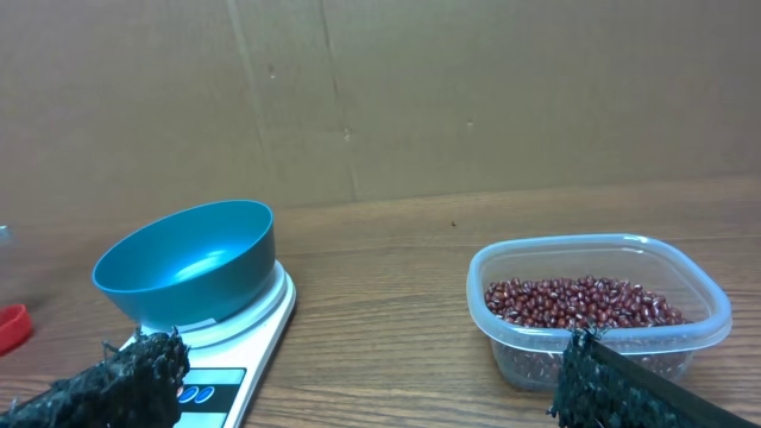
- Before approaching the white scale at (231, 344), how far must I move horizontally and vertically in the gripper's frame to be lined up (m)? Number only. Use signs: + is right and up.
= -0.133, -0.181
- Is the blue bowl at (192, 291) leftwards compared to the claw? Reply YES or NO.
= YES
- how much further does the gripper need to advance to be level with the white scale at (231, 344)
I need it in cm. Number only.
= 19.3
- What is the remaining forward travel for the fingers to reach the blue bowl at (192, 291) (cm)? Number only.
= 18.4
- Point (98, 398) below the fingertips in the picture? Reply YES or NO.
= YES
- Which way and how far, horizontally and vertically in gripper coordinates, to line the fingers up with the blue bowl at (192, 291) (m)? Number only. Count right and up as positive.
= -0.152, -0.117
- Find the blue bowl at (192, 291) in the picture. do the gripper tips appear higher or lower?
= lower
